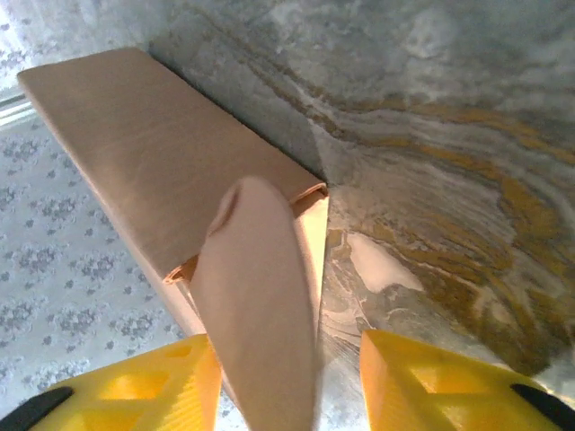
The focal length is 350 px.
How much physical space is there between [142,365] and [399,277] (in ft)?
0.193

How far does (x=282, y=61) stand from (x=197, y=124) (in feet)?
0.119

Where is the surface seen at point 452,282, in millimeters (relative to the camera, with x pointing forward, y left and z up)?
(67, -32, -13)

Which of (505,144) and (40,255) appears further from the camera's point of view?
(40,255)

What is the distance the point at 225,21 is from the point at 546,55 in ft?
0.219

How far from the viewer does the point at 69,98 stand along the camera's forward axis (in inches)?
4.21

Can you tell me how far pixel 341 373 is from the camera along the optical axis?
0.154 metres

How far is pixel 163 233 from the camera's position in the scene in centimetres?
7.7

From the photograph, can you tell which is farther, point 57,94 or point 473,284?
point 57,94

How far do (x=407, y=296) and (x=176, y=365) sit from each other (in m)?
0.053

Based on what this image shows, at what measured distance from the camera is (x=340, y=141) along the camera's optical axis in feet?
0.233

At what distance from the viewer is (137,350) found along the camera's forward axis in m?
0.558

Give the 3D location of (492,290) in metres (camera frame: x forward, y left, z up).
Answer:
(0.060, -0.035, -0.013)

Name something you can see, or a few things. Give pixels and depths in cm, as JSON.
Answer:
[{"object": "box", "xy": [153, 162], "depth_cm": 9.0}]

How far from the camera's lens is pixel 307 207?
80 millimetres

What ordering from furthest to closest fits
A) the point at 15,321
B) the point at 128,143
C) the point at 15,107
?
the point at 15,107 > the point at 15,321 > the point at 128,143

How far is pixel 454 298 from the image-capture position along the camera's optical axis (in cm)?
6.9

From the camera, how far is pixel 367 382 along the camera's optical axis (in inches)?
3.43
